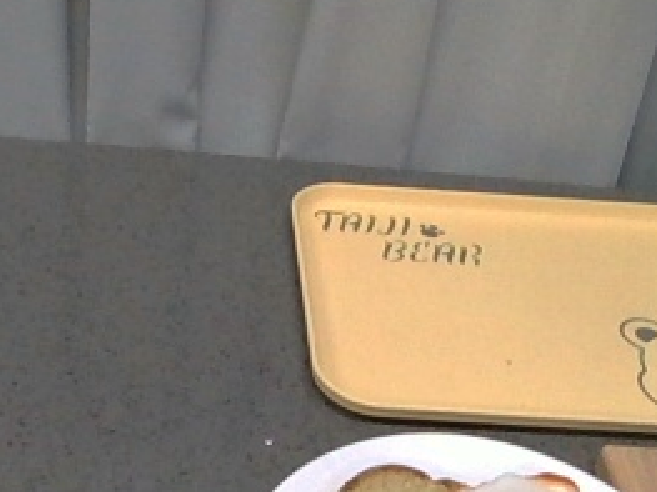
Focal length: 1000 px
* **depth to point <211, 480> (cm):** 46.5
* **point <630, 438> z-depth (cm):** 54.4
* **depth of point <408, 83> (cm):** 72.2
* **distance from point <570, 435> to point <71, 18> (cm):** 42.6
